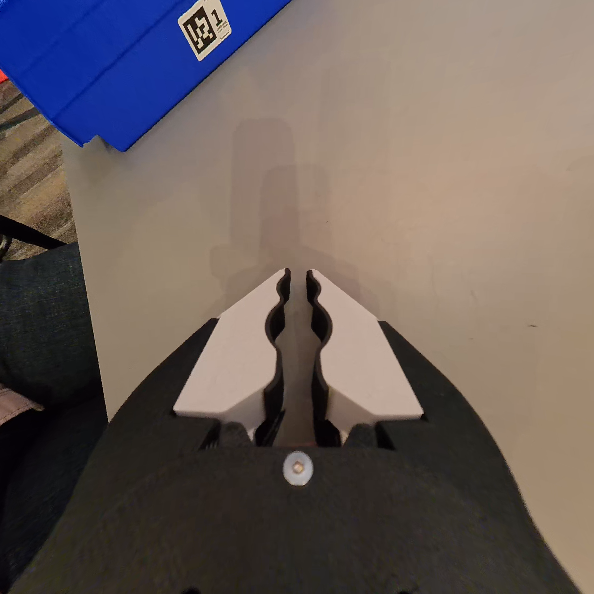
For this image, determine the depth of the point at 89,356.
It's about 25.0 cm away.

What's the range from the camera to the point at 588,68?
The depth is 14.5 cm.

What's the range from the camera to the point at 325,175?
About 17.6 cm.

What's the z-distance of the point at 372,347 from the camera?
8.3 cm, roughly.

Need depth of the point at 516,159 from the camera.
It's roughly 14.2 cm from the lens.

